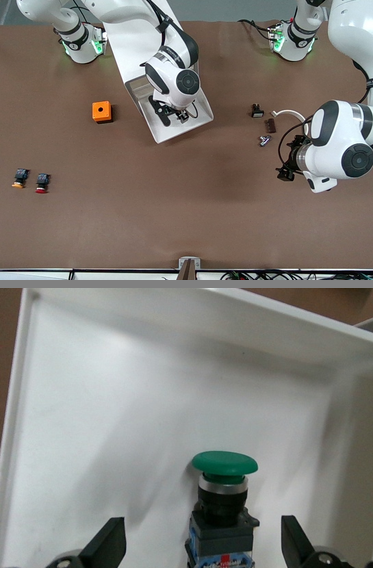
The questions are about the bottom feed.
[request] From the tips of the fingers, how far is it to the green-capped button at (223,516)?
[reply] 1.5 cm
